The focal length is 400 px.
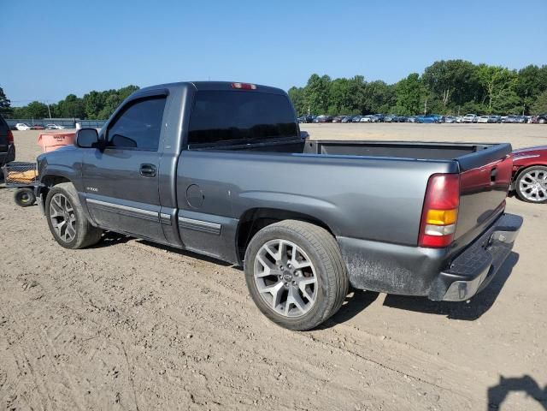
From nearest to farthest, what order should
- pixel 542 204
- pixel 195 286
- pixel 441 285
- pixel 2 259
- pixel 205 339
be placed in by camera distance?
1. pixel 441 285
2. pixel 205 339
3. pixel 195 286
4. pixel 2 259
5. pixel 542 204

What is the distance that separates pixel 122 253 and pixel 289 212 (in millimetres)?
2698

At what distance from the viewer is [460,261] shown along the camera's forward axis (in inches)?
102

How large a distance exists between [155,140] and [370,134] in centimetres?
2534

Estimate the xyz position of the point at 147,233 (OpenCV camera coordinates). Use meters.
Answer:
(-1.24, 0.27, 3.92)

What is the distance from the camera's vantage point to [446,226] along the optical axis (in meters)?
2.37

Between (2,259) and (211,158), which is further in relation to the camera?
(2,259)

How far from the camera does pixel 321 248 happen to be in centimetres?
272

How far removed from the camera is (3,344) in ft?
9.56

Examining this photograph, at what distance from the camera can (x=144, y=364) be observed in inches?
105

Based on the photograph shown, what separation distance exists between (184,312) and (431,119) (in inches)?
2719

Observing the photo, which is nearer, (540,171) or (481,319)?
(481,319)

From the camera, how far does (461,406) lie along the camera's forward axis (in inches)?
89.0

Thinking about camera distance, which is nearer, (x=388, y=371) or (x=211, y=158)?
(x=388, y=371)

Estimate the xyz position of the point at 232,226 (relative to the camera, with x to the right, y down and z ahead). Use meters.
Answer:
(-0.33, 0.17, 3.21)

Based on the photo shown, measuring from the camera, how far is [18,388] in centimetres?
246

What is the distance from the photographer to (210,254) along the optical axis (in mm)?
3533

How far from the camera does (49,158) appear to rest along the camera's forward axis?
486cm

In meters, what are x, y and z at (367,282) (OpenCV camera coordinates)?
(0.64, 0.52, 2.69)

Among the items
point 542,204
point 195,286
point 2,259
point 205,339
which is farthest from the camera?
point 542,204

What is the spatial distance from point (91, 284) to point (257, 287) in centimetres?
184

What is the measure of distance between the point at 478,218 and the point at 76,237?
4.26 meters

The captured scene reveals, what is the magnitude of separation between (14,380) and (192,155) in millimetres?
1997
